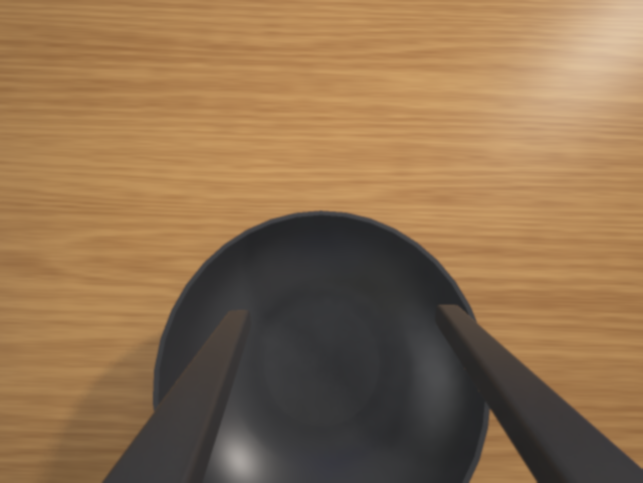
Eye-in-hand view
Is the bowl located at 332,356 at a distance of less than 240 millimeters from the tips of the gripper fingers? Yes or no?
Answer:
Yes
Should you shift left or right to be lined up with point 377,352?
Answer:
Should be right.
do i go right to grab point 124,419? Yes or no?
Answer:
No
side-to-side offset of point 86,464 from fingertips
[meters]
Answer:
0.15 meters left, more or less.
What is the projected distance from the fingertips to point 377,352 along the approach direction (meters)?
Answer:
About 0.08 meters, forward only.
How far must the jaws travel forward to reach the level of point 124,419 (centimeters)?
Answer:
Roughly 6 centimeters.
